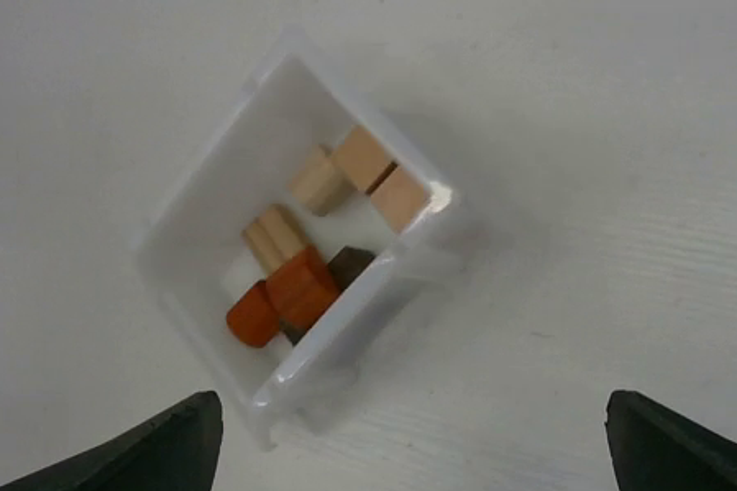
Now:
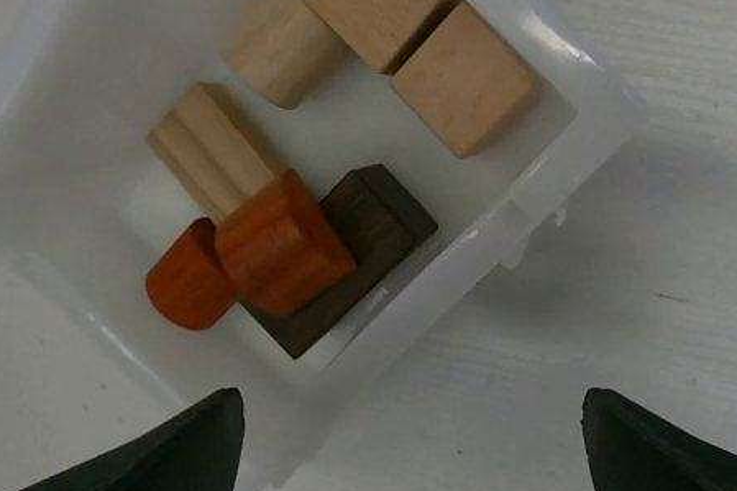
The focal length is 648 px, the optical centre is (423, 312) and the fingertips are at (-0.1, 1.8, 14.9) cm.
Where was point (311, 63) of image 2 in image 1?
[331, 190]
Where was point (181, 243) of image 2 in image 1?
[249, 293]
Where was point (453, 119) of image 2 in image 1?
[395, 216]
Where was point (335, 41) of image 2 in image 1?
[344, 179]
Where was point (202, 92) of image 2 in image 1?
[274, 209]
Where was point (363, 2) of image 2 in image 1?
[358, 160]
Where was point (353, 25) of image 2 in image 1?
[352, 169]
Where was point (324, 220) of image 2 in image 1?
[328, 273]
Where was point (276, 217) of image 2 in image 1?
[301, 267]
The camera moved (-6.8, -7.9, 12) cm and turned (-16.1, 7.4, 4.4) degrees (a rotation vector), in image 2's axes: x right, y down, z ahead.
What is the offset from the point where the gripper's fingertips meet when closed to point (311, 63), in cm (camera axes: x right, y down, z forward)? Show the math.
Same point in image 1: (331, 190)
Lens distortion: small
Without the rotation = (331, 190) rotated by (16.1, -7.4, -4.4) degrees = (211, -10)
Parallax in x = 211 - 311 = -100 px
Pixels from centre = 211 - 423 = -212 px
Depth = (focal length × move right - pixels from centre × move ahead) / parallax = (648 × (-6.8) - (-212) × 12) / (-100) = (-4406.4 - (-2544)) / (-100) = -1862.4 / (-100) = 18.6 cm
Right of the camera = (x - centre x) × depth / focal length = (311 - 423) × 18.6 / 648 = -3.2 cm
Down from the camera = (y - centre y) × depth / focal length = (63 - 312) × 18.6 / 648 = -7.1 cm
Offset = (right, down, depth) - fingertips = (-3.2, -7.1, 18.6) - (-0.1, 1.8, 14.9) = (-3.1, -8.9, 3.7) cm
If I closed now, would that point be between the fingertips? no
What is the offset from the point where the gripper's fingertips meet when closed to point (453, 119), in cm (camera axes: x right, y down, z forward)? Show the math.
Same point in image 1: (395, 216)
Lens distortion: small
Without the rotation = (395, 216) rotated by (16.1, -7.4, -4.4) degrees = (288, 19)
Parallax in x = 288 - 453 = -165 px
Pixels from centre = 288 - 423 = -135 px
Depth = (focal length × move right - pixels from centre × move ahead) / parallax = (648 × (-6.8) - (-135) × 12) / (-165) = (-4406.4 - (-1620)) / (-165) = -2786.4 / (-165) = 16.9 cm
Right of the camera = (x - centre x) × depth / focal length = (453 - 423) × 16.9 / 648 = 0.8 cm
Down from the camera = (y - centre y) × depth / focal length = (119 - 312) × 16.9 / 648 = -5.0 cm
Offset = (right, down, depth) - fingertips = (0.8, -5.0, 16.9) - (-0.1, 1.8, 14.9) = (0.9, -6.8, 2.0) cm
If I closed now, would that point be between the fingertips? no
